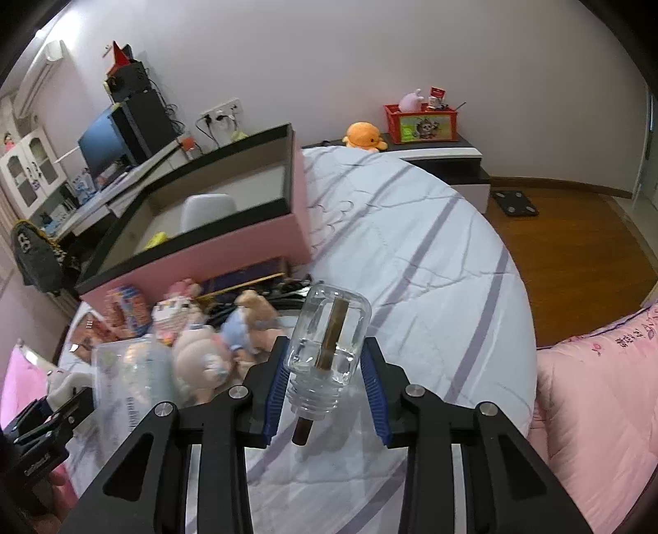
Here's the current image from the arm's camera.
Of the two, the surface at (x=447, y=407) and the surface at (x=229, y=373), the farther is the surface at (x=229, y=373).
The depth of the surface at (x=434, y=171) is 95.1cm.
Judging by eye, the surface at (x=173, y=339) is 16.3cm from the camera.
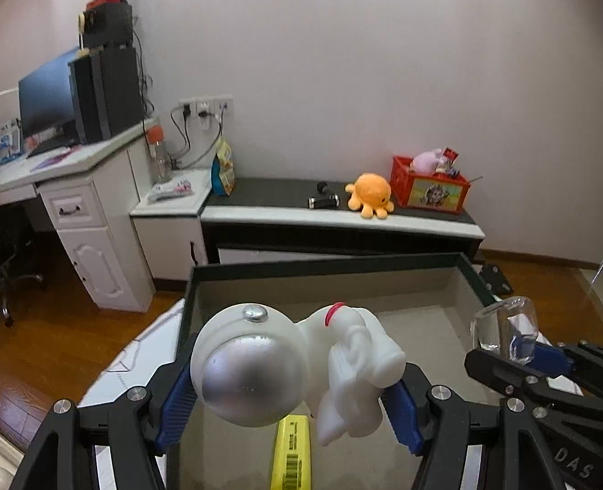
Of the two, the surface at (x=86, y=87) and the surface at (x=193, y=468), the farther is the surface at (x=86, y=87).
The depth of the surface at (x=192, y=149) is 115.6cm.
Judging by eye, the surface at (x=522, y=207) is 133.3cm from the camera.
